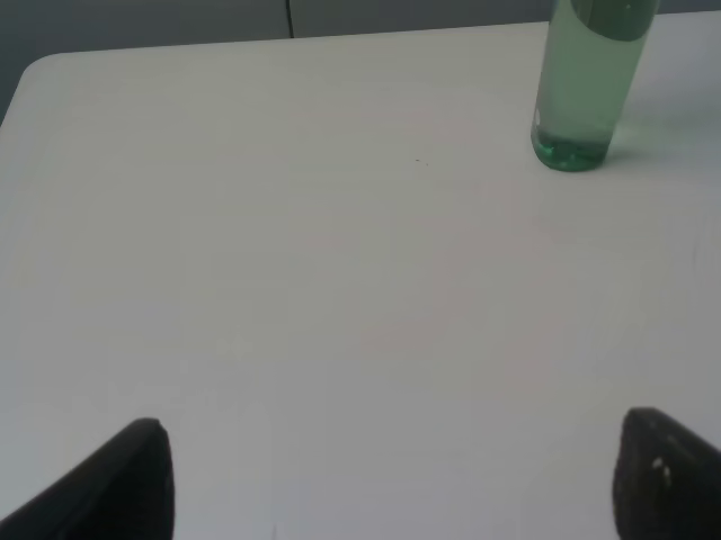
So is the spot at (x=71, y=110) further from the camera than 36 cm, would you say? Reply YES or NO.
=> YES.
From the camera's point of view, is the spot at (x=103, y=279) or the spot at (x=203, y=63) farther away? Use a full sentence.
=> Of the spot at (x=203, y=63) and the spot at (x=103, y=279), the one with the larger depth is the spot at (x=203, y=63).
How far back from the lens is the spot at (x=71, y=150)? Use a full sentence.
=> Looking through the camera, the spot at (x=71, y=150) is about 52.3 cm away.
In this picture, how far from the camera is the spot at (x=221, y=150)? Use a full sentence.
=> The camera is separated from the spot at (x=221, y=150) by 52.7 cm.
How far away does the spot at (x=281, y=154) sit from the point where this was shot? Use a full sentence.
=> The z-distance from the camera to the spot at (x=281, y=154) is 52.5 cm.
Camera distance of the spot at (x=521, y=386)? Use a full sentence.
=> Looking through the camera, the spot at (x=521, y=386) is about 40.2 cm away.
